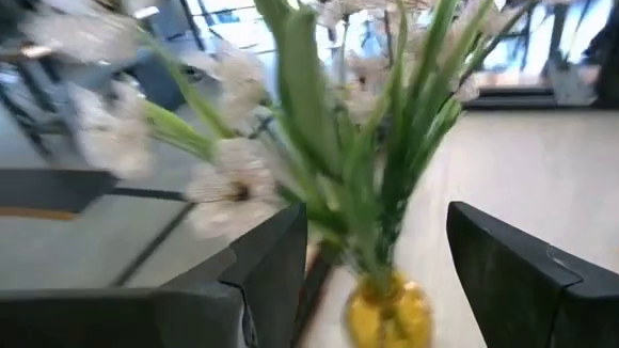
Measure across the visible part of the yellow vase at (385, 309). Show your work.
True size ~ 5.9 cm
Edge pixels: (347, 309), (430, 309)
Size in the image = 430 - 347 = 83 px
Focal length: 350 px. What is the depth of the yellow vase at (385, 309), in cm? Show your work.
Distance from the camera = focal length * true size / size in the image = 350 * 5.9 / 83 = 24.9 cm
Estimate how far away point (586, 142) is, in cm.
52.5
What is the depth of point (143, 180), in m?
2.211
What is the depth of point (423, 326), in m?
0.239
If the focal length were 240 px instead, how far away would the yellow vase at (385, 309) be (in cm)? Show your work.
Distance from the camera = focal length * true size / size in the image = 240 * 5.9 / 83 = 17.1 cm
